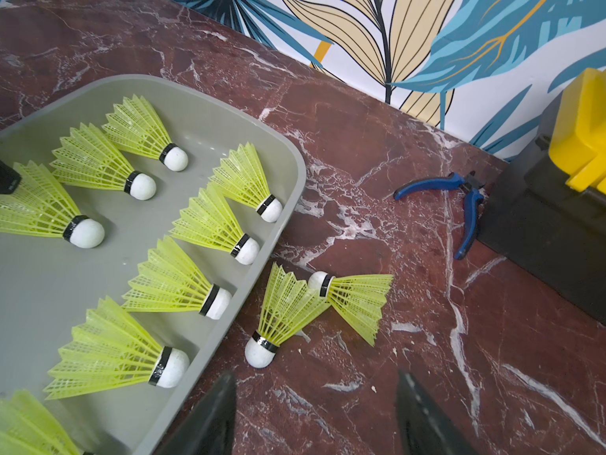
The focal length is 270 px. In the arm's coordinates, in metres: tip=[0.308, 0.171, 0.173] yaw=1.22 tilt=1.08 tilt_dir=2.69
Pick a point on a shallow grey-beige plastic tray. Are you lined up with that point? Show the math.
Shallow grey-beige plastic tray: at (23, 286)
Where the gripper would land if lowered vertically: (280, 411)
Offset right in the image ≈ -0.234 m
Offset up in the image ≈ 0.081 m
Image right, in the arm's axes = (cos(yaw), sin(yaw)) = (cos(1.22), sin(1.22)) = (0.344, 0.939)
Image up, in the arm's axes = (-sin(yaw), cos(yaw)) = (-0.939, 0.344)
Move = offset right × image right + offset up × image up = -0.234 × (0.344, 0.939) + 0.081 × (-0.939, 0.344) = (-0.157, -0.192) m
Target = tip + move = (0.308, 0.171) + (-0.157, -0.192) = (0.151, -0.021) m
Distance to move = √((-0.157)² + (-0.192)²) = 0.248 m
Lined up (within 0.02 m)? 0.248 ≥ 0.02, so no
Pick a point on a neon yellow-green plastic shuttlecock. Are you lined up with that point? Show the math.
Neon yellow-green plastic shuttlecock: at (18, 441)
Where the gripper would land if lowered vertically: (280, 411)
Offset right in the image ≈ -0.156 m
Offset up in the image ≈ -0.020 m
Image right, in the arm's axes = (cos(yaw), sin(yaw)) = (cos(1.22), sin(1.22)) = (0.344, 0.939)
Image up, in the arm's axes = (-sin(yaw), cos(yaw)) = (-0.939, 0.344)
Move = offset right × image right + offset up × image up = -0.156 × (0.344, 0.939) + (-0.020) × (-0.939, 0.344) = (-0.035, -0.153) m
Target = tip + move = (0.308, 0.171) + (-0.035, -0.153) = (0.273, 0.018) m
Distance to move = √((-0.035)² + (-0.153)²) = 0.157 m
Lined up (within 0.02 m)? 0.157 ≥ 0.02, so no
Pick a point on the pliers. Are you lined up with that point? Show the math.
Pliers: at (451, 183)
Where the gripper would land if lowered vertically: (280, 411)
Offset right in the image ≈ 0.216 m
Offset up in the image ≈ 0.258 m
Image right, in the arm's axes = (cos(yaw), sin(yaw)) = (cos(1.22), sin(1.22)) = (0.344, 0.939)
Image up, in the arm's axes = (-sin(yaw), cos(yaw)) = (-0.939, 0.344)
Move = offset right × image right + offset up × image up = 0.216 × (0.344, 0.939) + 0.258 × (-0.939, 0.344) = (-0.168, 0.292) m
Target = tip + move = (0.308, 0.171) + (-0.168, 0.292) = (0.140, 0.463) m
Distance to move = √((-0.168)² + 0.292²) = 0.337 m
Lined up (within 0.02 m)? 0.337 ≥ 0.02, so no
